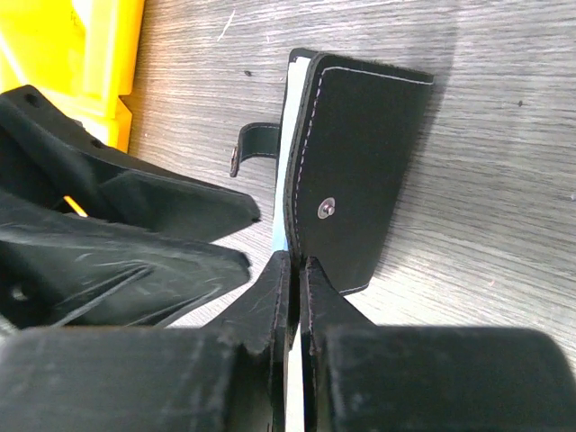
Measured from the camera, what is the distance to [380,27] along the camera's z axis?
6.71 inches

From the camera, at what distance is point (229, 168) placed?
281 millimetres

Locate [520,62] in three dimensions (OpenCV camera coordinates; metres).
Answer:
(0.082, -0.054, 0.133)

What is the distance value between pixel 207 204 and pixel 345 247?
0.066 meters

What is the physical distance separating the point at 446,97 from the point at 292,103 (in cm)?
7.0

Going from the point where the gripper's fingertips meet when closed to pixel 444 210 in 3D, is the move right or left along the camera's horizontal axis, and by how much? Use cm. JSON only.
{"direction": "right", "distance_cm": 6.5}

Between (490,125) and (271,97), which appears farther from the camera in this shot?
(271,97)

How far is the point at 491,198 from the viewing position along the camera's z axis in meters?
0.151

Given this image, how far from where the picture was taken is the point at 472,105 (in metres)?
0.149

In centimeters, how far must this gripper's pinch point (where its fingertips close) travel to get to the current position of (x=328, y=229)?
1.9

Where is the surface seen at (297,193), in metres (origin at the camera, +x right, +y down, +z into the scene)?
(0.003, -0.008, 0.135)

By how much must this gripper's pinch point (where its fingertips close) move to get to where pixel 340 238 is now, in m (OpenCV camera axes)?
(0.019, -0.008, 0.015)

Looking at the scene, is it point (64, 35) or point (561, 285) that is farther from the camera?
point (64, 35)

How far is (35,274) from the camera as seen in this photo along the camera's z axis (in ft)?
0.478

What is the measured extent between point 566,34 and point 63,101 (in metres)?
0.359

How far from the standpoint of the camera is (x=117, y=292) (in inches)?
5.83

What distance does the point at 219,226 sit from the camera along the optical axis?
0.617ft

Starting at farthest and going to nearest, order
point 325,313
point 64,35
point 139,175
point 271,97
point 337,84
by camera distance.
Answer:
1. point 64,35
2. point 271,97
3. point 139,175
4. point 337,84
5. point 325,313

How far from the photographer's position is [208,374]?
0.032 m

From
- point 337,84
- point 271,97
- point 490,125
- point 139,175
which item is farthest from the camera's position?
point 271,97

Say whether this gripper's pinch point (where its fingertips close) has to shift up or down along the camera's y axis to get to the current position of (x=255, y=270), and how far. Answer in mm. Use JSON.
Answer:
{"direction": "down", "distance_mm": 22}

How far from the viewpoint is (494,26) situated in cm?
13.7

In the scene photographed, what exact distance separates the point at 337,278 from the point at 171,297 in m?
0.074

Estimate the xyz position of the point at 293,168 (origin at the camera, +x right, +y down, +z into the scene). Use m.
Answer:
(0.002, -0.016, 0.129)

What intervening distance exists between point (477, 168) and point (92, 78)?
12.00 inches

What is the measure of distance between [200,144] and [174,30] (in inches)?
3.43
